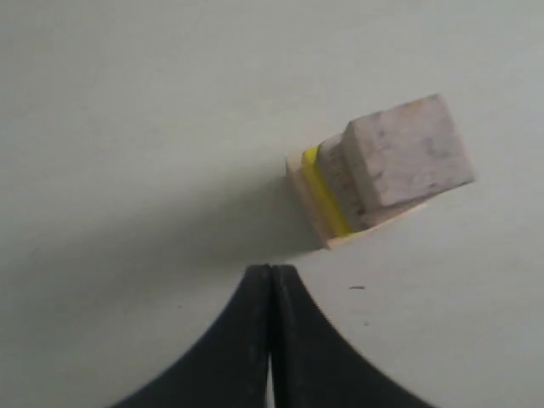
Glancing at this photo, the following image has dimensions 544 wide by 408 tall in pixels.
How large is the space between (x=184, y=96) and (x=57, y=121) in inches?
5.14

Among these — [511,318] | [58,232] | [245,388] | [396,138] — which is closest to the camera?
[245,388]

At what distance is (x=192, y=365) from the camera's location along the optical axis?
0.069m

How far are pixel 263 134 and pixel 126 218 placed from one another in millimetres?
155

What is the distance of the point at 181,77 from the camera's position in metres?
0.422

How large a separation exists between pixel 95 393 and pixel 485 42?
490 mm

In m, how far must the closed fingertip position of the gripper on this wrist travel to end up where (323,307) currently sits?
0.275

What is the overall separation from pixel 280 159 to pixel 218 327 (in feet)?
1.064

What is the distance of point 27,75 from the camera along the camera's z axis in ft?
1.421

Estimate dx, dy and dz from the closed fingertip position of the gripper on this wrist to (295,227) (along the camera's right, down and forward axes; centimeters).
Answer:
(2.2, 0.8, 27.1)

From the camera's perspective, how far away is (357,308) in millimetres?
377

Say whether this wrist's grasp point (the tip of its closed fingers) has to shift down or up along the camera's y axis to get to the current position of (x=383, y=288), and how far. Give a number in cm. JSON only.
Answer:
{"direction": "down", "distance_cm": 6.1}

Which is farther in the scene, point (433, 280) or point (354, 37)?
point (354, 37)

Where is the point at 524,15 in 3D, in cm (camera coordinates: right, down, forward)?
(24.6, -16.4, 40.8)

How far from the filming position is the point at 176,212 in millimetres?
401

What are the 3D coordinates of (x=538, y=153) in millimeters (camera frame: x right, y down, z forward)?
(245, -29, 387)

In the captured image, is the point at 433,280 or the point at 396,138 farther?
the point at 433,280

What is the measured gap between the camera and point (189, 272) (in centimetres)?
39.2

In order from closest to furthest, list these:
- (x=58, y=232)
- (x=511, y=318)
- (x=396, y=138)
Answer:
(x=396, y=138)
(x=511, y=318)
(x=58, y=232)

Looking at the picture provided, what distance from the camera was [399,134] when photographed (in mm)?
168

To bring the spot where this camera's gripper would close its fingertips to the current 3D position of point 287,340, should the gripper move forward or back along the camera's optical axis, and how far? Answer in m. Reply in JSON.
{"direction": "back", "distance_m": 0.040}

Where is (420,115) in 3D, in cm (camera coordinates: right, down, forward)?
(6.0, -2.8, 16.9)

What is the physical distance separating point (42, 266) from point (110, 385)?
0.422ft

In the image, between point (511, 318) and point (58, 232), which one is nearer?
point (511, 318)

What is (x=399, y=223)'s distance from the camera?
0.386m

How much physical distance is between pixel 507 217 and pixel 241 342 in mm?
373

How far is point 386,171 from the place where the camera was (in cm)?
16.6
